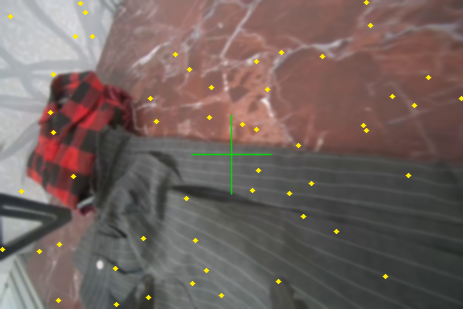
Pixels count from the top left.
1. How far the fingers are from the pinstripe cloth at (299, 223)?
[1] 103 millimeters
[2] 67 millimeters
[1] 103 millimeters
